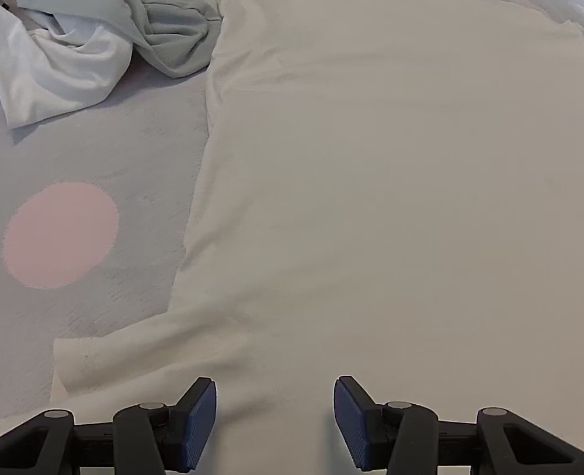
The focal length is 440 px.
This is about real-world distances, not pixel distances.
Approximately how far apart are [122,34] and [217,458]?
261mm

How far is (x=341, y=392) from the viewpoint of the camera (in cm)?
13.5

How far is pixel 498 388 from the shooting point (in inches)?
7.71

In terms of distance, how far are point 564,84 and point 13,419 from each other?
0.533 meters

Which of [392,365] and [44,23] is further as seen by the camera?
[44,23]

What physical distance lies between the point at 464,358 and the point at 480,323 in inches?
0.91

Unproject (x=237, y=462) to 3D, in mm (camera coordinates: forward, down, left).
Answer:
(170, 96, 23)

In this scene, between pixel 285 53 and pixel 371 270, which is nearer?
pixel 371 270

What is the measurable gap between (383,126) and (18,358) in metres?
0.263

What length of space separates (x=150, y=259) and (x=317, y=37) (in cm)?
23.8

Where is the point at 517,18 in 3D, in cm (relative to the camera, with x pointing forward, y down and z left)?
(45.0, -28.3, -28.2)

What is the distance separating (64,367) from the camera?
17.5cm

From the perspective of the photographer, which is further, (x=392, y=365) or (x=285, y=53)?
(x=285, y=53)

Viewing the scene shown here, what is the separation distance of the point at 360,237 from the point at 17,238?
19.8cm

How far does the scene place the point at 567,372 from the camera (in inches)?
8.04

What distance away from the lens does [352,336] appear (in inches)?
7.93

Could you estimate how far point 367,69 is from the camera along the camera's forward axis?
324 millimetres

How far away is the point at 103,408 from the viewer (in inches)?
6.20

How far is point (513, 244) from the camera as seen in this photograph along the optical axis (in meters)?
0.246

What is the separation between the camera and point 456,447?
9.0 centimetres

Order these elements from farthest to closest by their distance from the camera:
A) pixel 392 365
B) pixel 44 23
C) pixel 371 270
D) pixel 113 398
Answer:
pixel 44 23, pixel 371 270, pixel 392 365, pixel 113 398

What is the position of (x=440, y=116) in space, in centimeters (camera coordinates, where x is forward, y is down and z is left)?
(30.4, -9.2, -10.9)

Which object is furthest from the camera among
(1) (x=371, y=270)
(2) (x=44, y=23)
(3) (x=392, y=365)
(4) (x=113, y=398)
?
(2) (x=44, y=23)
